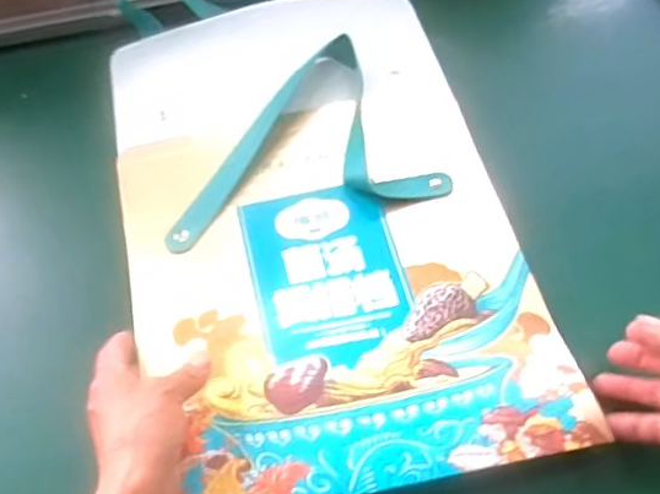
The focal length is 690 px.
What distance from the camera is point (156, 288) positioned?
518 millimetres

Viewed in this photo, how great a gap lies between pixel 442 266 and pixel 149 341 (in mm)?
225

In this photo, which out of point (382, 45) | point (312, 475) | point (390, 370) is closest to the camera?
point (312, 475)

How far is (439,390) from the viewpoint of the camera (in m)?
0.454

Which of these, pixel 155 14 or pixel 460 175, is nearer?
pixel 460 175

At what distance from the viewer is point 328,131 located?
60.1cm

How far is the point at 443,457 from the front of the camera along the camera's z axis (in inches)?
16.43

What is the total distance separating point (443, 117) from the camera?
607mm

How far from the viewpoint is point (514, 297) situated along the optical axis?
504 mm

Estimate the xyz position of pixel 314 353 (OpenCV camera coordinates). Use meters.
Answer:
(-0.011, 0.076, 0.473)

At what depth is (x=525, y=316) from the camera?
1.627 ft

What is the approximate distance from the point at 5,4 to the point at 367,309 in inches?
47.80

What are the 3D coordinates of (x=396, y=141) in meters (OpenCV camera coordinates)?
(0.054, -0.082, 0.594)

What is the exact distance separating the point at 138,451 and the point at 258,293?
0.590 ft

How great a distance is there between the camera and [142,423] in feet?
1.218

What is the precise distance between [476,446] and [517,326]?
10.5 centimetres

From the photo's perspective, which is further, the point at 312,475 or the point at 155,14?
the point at 155,14

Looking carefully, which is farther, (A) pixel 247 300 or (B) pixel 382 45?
(B) pixel 382 45

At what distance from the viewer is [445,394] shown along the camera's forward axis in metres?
0.452

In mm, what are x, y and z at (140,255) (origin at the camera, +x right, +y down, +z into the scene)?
(-148, 9, 538)

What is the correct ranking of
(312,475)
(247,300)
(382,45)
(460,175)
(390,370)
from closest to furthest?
(312,475), (390,370), (247,300), (460,175), (382,45)

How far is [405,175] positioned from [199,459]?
0.286m

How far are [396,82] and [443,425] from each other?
1.046ft
